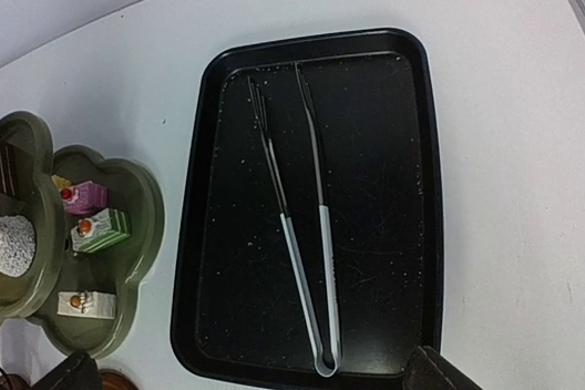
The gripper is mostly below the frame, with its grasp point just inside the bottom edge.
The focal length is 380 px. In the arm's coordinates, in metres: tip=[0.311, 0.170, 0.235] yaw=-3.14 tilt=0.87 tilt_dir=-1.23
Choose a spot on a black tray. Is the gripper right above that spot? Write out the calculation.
Black tray: pixel (238, 331)
Where the gripper would land: (355, 329)
Error right in the picture ~ -0.109 m
Error up in the picture ~ 0.000 m
Picture right, in the arm's axes = (cos(yaw), sin(yaw)) = (cos(-3.14), sin(-3.14)) = (-1.000, -0.002)
Picture up, in the arm's axes = (-sin(yaw), cos(yaw)) = (0.002, -1.000)
Move = error right * picture right + error up * picture up = -0.109 * (-1.000, -0.002) + 0.000 * (0.002, -1.000) = (0.109, 0.000) m
Target = tip + move = (0.311, 0.170) + (0.109, 0.000) = (0.420, 0.170) m
Distance to move = sqrt(0.109**2 + 0.000**2) = 0.109 m
Lined up (within 0.02 m)? 0.109 >= 0.02, so no
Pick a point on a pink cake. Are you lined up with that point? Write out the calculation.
Pink cake: pixel (83, 198)
Where the gripper would land: (355, 329)
Error right in the picture ~ -0.287 m
Error up in the picture ~ 0.142 m
Picture right, in the arm's axes = (cos(yaw), sin(yaw)) = (cos(-3.14), sin(-3.14)) = (-1.000, -0.002)
Picture up, in the arm's axes = (-sin(yaw), cos(yaw)) = (0.002, -1.000)
Move = error right * picture right + error up * picture up = -0.287 * (-1.000, -0.002) + 0.142 * (0.002, -1.000) = (0.287, -0.141) m
Target = tip + move = (0.311, 0.170) + (0.287, -0.141) = (0.598, 0.029) m
Distance to move = sqrt(0.287**2 + (-0.141)**2) = 0.320 m
Lined up (within 0.02 m)? 0.320 >= 0.02, so no
